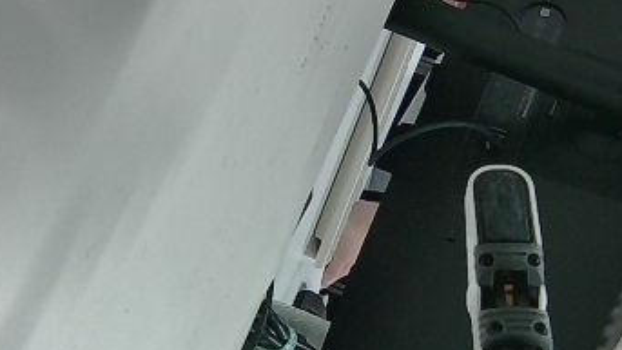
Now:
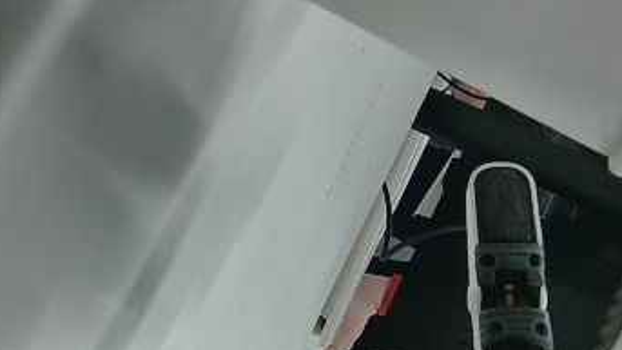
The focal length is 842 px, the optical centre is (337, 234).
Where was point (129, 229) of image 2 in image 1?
[106, 37]
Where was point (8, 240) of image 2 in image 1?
out of view
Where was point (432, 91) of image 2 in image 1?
out of view
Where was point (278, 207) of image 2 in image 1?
[253, 64]
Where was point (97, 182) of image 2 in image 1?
out of view
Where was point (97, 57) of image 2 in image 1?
out of view
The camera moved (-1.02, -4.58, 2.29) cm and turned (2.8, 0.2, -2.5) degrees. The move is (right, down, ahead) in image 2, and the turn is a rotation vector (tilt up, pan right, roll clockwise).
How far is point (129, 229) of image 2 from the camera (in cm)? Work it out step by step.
In image 1: (106, 37)
Lens distortion: small
With the camera's turn undone = (106, 37) rotated by (-2.8, -0.2, 2.5) degrees = (113, 70)
Shift in y = 70 - 229 = -159 px
Pixels from centre = 70 - 234 = -164 px
Depth = (focal length × move down - pixels from centre × move ahead) / shift = (842 × (-4.58) - (-164) × 2.29) / (-159) = (-3856.36 - (-375.56)) / (-159) = -3480.8 / (-159) = 21.9 cm
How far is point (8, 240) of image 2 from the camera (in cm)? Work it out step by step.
In image 1: out of view, so can't triangulate
Estimated depth ≈ 16.8 cm
